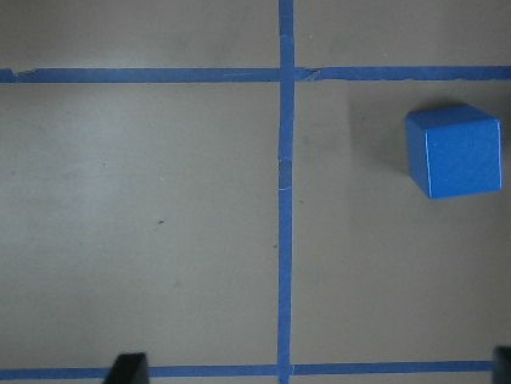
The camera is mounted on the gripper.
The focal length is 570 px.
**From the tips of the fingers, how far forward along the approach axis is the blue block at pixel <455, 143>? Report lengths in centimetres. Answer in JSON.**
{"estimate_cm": 20.9}

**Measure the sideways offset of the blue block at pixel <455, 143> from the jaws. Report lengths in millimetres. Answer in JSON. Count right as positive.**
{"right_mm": 103}

